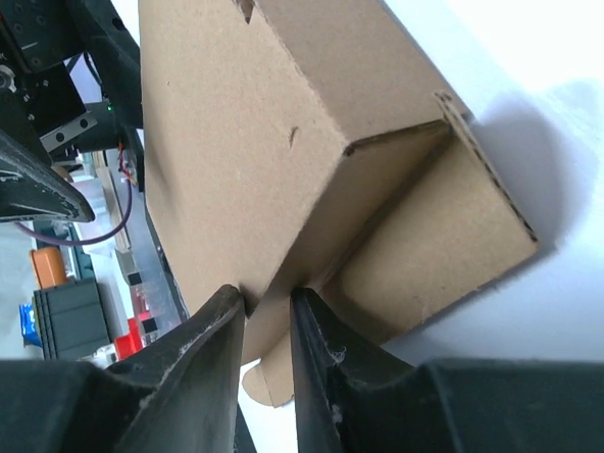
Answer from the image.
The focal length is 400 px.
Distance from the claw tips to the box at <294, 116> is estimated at 79 millimeters.
